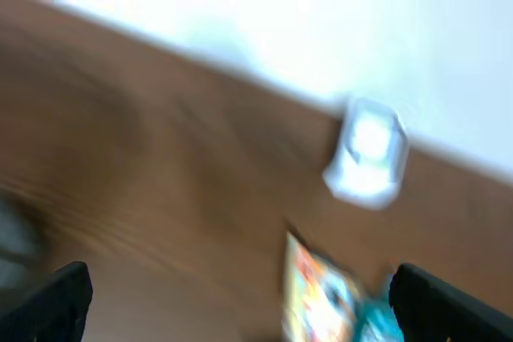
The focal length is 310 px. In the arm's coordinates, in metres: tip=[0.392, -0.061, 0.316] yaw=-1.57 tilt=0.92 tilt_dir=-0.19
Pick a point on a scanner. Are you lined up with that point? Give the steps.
Scanner: at (369, 157)
Going straight down, the gripper lands at: (174, 306)
Gap right in the picture ≈ 0.252 m
Gap up in the picture ≈ 0.198 m
Picture right, in the arm's axes = (cos(yaw), sin(yaw)) = (cos(-1.57), sin(-1.57)) = (0.001, -1.000)
Picture up, in the arm's axes = (-sin(yaw), cos(yaw)) = (1.000, 0.001)
Move = gap right · picture right + gap up · picture up = 0.252 · (0.001, -1.000) + 0.198 · (1.000, 0.001) = (0.198, -0.252) m
Goal = tip + move = (0.392, -0.061) + (0.198, -0.252) = (0.590, -0.313) m
Distance to move = √(0.198² + (-0.252)²) = 0.320 m
Lined up (within 0.02 m)? 0.320 ≥ 0.02, so no
